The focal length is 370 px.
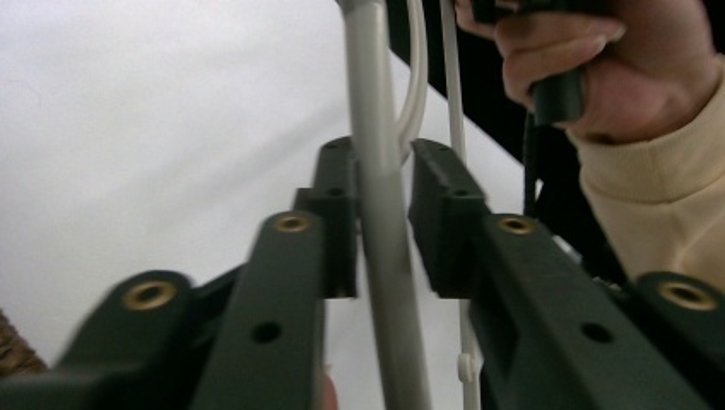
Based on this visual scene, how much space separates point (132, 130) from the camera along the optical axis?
27.0 centimetres

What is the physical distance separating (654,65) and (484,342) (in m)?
0.194

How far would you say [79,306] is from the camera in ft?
0.639

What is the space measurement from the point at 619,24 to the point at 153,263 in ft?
0.926

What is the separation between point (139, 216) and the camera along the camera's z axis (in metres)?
0.237

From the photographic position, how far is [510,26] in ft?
0.610

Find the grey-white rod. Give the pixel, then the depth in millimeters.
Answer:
(382, 212), 92 millimeters

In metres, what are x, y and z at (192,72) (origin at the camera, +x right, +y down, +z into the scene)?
(-0.152, -0.119, 0.333)

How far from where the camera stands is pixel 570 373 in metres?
0.047

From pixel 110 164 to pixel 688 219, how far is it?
379mm

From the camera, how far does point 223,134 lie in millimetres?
309

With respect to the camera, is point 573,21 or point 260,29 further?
point 260,29

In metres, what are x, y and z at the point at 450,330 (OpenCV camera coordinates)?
(0.074, 0.104, 0.304)

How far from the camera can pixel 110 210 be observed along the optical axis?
0.230 metres

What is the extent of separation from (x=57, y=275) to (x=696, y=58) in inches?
13.82

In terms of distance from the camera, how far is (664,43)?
0.587 feet

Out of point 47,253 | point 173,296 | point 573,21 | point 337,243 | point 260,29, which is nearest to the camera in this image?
point 173,296

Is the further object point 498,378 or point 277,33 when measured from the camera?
point 277,33
